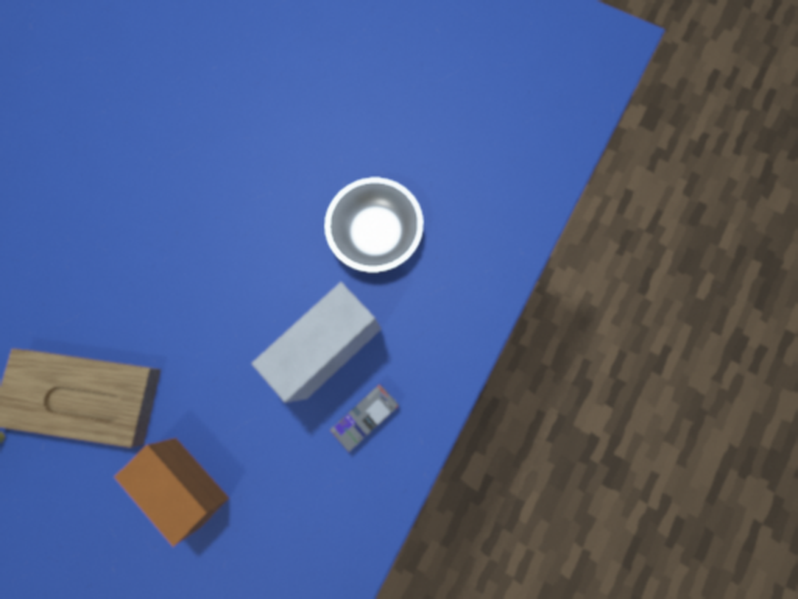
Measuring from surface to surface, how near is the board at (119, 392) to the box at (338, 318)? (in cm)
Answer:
11.1
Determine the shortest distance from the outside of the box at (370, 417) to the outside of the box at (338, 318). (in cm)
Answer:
3.6
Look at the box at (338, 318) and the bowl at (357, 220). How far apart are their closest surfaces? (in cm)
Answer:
2.4
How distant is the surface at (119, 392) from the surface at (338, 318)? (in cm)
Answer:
21.8
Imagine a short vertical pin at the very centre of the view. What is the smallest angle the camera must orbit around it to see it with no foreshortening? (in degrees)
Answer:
79
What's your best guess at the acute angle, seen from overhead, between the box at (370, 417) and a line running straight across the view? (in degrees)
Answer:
42
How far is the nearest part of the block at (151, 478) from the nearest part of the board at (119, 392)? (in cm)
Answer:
1.6
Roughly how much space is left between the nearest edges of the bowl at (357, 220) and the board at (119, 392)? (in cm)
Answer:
19.5
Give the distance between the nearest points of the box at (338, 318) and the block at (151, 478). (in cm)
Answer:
10.7
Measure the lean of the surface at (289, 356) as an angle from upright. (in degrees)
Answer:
90
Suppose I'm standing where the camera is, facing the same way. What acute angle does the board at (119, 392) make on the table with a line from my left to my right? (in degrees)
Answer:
8
